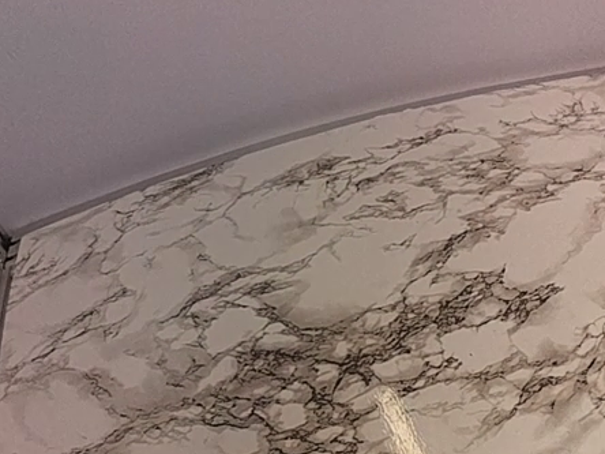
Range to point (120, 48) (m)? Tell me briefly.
The range from the camera to point (120, 48) is 0.475 meters.

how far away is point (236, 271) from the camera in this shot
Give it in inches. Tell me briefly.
Along the camera's viewing axis, point (236, 271) is 17.1 inches out.

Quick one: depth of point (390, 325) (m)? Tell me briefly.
From the lens, point (390, 325) is about 0.366 meters away.

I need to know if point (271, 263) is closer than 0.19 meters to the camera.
No

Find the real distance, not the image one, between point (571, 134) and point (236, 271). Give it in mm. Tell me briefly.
The distance of point (571, 134) from point (236, 271) is about 439 millimeters.

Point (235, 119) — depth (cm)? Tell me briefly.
The depth of point (235, 119) is 57.5 centimeters.

